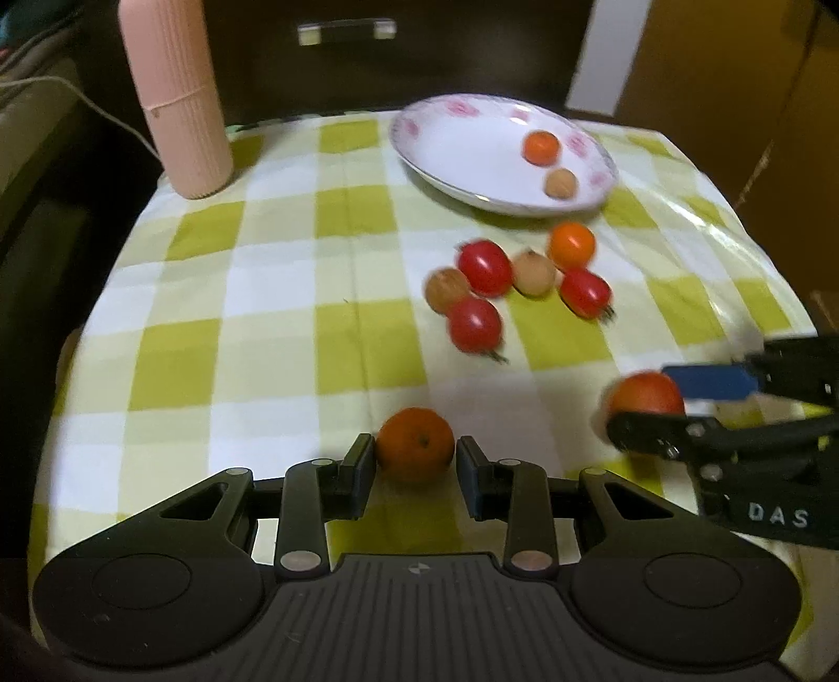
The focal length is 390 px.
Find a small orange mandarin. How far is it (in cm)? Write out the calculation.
Location: (415, 444)
Endpoints: (412, 407), (419, 484)
Size in pixels = sqrt((419 - 412)^2 + (484 - 407)^2) = 77 px
True size: about 2.9 cm
Depth = focal length * true size / size in pixels = 390 * 2.9 / 77 = 14.7 cm
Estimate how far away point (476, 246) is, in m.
0.217
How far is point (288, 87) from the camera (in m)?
0.324
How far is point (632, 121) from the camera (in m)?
0.759
